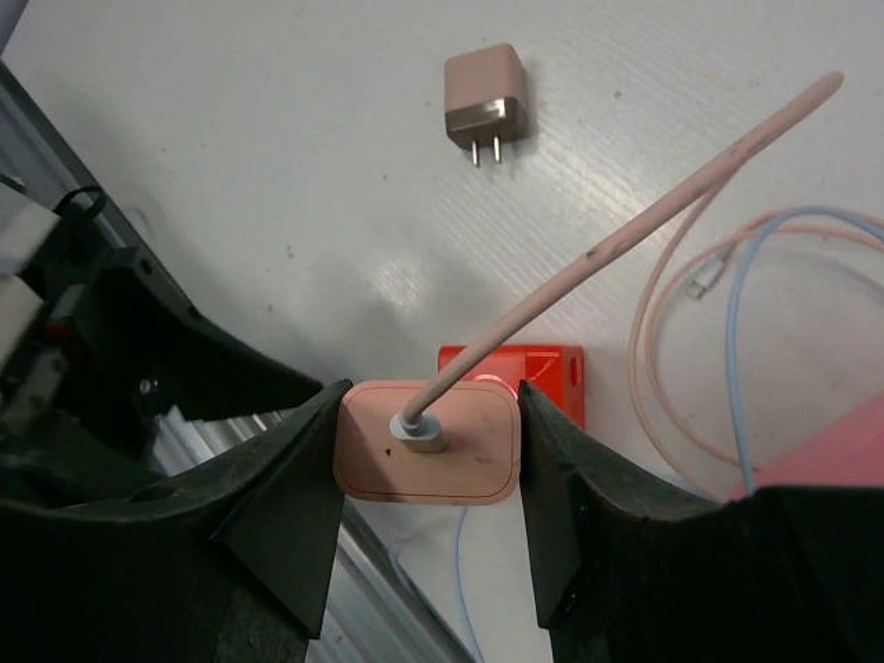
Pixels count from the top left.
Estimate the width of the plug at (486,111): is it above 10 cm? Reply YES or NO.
NO.
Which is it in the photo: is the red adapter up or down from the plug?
Down.
